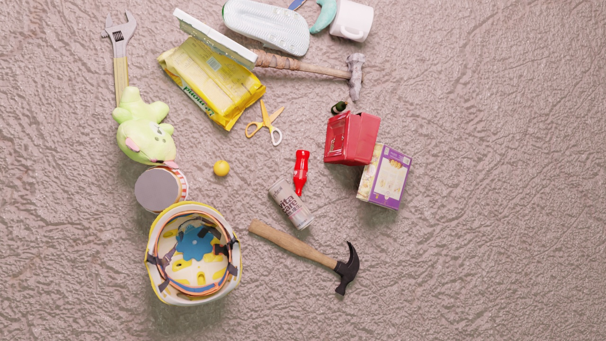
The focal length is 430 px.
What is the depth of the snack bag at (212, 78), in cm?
107.5
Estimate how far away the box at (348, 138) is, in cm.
109.6
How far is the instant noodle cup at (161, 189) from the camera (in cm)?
101.5
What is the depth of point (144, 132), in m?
0.95
